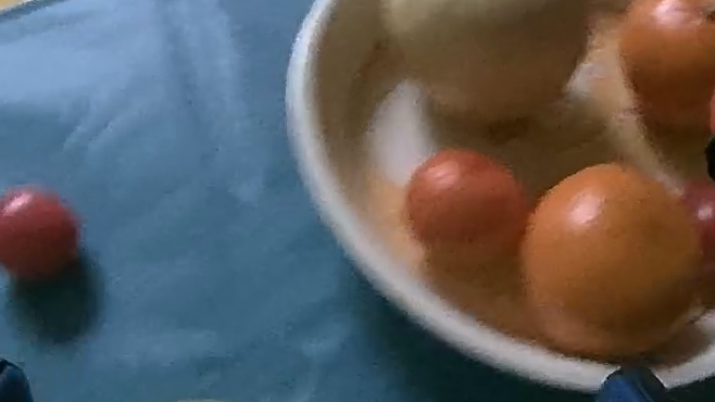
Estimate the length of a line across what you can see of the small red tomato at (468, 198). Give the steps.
Real span: about 3.3 cm
Edges: (447, 263), (483, 156)
Apparent span = sqrt((483 - 447)^2 + (263 - 156)^2) = 113 px
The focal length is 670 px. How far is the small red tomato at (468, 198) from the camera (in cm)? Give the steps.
Depth = focal length * real span / apparent span = 670 * 3.3 / 113 = 19.6 cm
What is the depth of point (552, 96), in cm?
21.7
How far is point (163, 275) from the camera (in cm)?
21.5
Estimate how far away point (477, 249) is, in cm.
19.0
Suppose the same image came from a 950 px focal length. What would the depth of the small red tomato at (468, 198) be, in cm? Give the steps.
Depth = focal length * real span / apparent span = 950 * 3.3 / 113 = 27.7 cm
